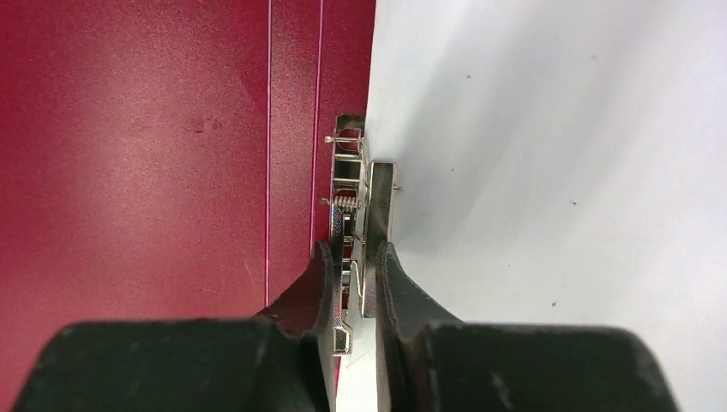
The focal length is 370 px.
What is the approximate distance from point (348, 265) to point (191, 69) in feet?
0.320

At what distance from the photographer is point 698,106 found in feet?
0.442

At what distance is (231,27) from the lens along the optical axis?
0.133 m

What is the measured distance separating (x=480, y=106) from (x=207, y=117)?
4.09 inches

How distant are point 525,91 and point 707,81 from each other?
0.064 metres

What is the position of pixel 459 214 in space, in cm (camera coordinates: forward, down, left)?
(15.0, 0.3, -4.0)

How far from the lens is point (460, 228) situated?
152mm

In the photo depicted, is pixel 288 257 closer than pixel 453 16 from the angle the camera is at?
No

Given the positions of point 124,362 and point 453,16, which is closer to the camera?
point 124,362

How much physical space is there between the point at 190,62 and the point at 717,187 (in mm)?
208

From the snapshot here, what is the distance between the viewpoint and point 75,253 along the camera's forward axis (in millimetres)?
163

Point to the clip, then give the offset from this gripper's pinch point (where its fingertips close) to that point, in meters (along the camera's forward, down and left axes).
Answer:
[356,266], offset (0.004, 0.007, 0.001)

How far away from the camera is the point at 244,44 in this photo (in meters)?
0.135

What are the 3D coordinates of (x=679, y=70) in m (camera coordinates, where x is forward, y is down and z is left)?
(0.131, -0.049, -0.114)

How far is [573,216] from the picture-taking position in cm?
14.9

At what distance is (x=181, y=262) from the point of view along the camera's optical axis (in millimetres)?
162

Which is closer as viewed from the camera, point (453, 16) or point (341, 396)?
point (453, 16)

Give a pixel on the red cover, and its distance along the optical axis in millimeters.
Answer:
(129,154), 148 millimeters

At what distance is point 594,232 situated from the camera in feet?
0.494
